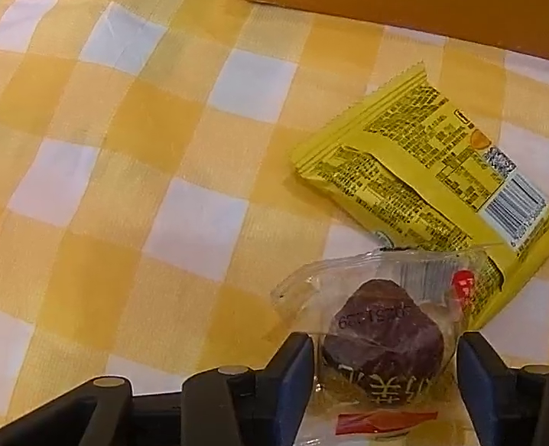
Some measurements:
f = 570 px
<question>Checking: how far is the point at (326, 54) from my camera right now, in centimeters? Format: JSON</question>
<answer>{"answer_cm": 22}</answer>
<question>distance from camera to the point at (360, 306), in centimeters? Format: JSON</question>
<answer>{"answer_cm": 14}</answer>
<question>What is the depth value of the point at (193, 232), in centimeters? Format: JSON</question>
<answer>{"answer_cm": 18}</answer>
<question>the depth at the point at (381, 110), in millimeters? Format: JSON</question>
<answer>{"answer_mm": 190}</answer>
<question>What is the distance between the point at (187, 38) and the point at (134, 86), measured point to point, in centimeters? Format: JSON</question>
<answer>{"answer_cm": 3}</answer>
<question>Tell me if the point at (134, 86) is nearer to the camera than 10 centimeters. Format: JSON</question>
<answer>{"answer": false}</answer>
